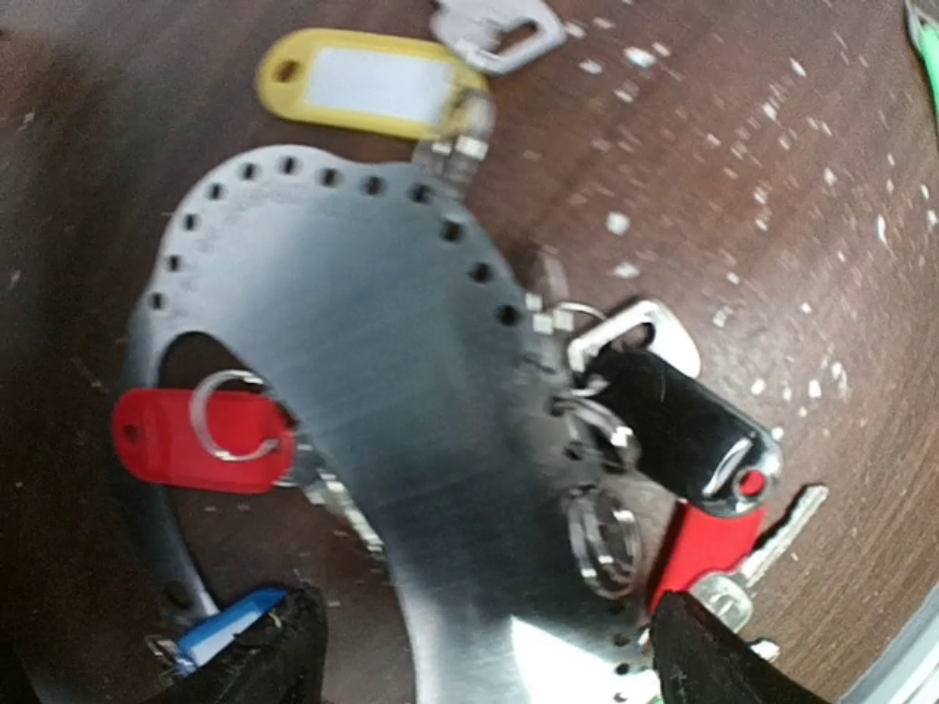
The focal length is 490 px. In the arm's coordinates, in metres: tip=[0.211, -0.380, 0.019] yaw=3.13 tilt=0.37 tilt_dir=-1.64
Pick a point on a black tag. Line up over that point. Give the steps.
Black tag: pixel (675, 420)
Going straight down, the gripper lands at: (487, 602)
Gap right in the picture: about 0.038 m
Gap up in the picture: about 0.041 m
Picture right, in the arm's axes = (cos(yaw), sin(yaw)) = (cos(3.13), sin(3.13)) = (-1.000, 0.012)
Picture up, in the arm's axes = (-sin(yaw), cos(yaw)) = (-0.012, -1.000)
Move = gap right * picture right + gap up * picture up = 0.038 * (-1.000, 0.012) + 0.041 * (-0.012, -1.000) = (-0.038, -0.041) m
New position = tip + move = (0.211, -0.380) + (-0.038, -0.041) = (0.173, -0.421) m
Length of the move = sqrt((-0.038)^2 + (-0.041)^2) = 0.056 m
Lined up before moving (within 0.02 m)? 0.056 >= 0.02, so no
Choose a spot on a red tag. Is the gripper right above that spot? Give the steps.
Red tag: pixel (198, 437)
Going straight down, the gripper lands at: (487, 602)
Gap right in the picture: about -0.062 m
Gap up in the picture: about 0.037 m
Picture right, in the arm's axes = (cos(yaw), sin(yaw)) = (cos(3.13), sin(3.13)) = (-1.000, 0.012)
Picture up, in the arm's axes = (-sin(yaw), cos(yaw)) = (-0.012, -1.000)
Move = gap right * picture right + gap up * picture up = -0.062 * (-1.000, 0.012) + 0.037 * (-0.012, -1.000) = (0.062, -0.038) m
New position = tip + move = (0.211, -0.380) + (0.062, -0.038) = (0.273, -0.418) m
Length of the move = sqrt(0.062^2 + (-0.038)^2) = 0.073 m
Lined up (within 0.02 m)? 0.073 >= 0.02, so no
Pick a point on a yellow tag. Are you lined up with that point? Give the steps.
Yellow tag: pixel (367, 77)
Going straight down, the gripper lands at: (487, 602)
Gap right in the picture: about -0.024 m
Gap up in the picture: about 0.113 m
Picture right, in the arm's axes = (cos(yaw), sin(yaw)) = (cos(3.13), sin(3.13)) = (-1.000, 0.012)
Picture up, in the arm's axes = (-sin(yaw), cos(yaw)) = (-0.012, -1.000)
Move = gap right * picture right + gap up * picture up = -0.024 * (-1.000, 0.012) + 0.113 * (-0.012, -1.000) = (0.023, -0.113) m
New position = tip + move = (0.211, -0.380) + (0.023, -0.113) = (0.234, -0.493) m
Length of the move = sqrt(0.023^2 + (-0.113)^2) = 0.115 m
Lined up (within 0.02 m)? 0.115 >= 0.02, so no
